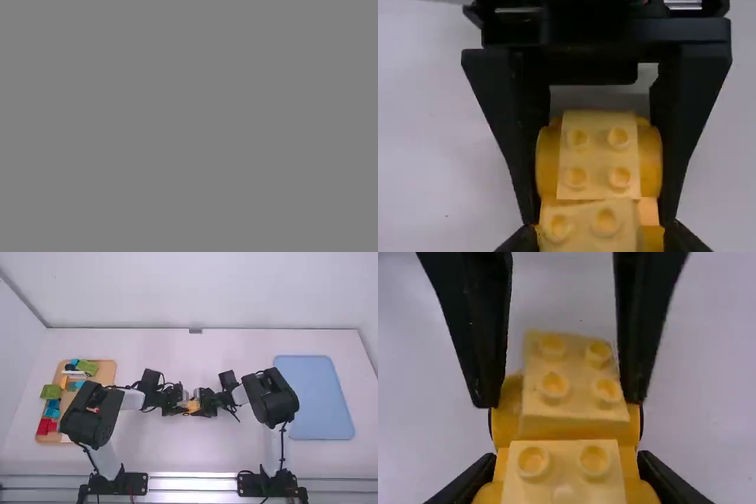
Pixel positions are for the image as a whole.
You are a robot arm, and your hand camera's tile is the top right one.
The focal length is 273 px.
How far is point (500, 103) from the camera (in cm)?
10.0
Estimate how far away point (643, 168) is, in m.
0.103
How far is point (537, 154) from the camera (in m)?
0.108
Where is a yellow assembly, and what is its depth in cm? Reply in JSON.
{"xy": [592, 236], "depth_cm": 8.7}
